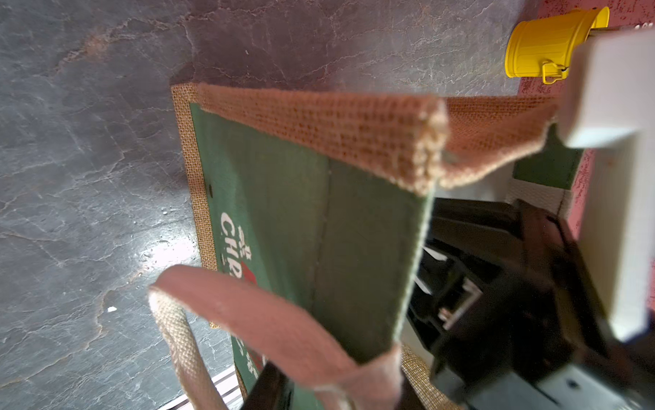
Query: Less than 14cm from the camera: is that where the surface at x=226, y=224 is? (Y/N)
Result: N
Query: If I'm looking through this camera, how far away is the yellow pencil cup @ x=543, y=44 in centimetres?
Result: About 42.0cm
Query: Could you work out the distance between the surface at x=77, y=258 and the yellow pencil cup @ x=543, y=44 in centimetres?
Result: About 69.9cm
Query: Is it more than 10cm from the camera to the surface at x=44, y=363? (Y/N)
Result: Y
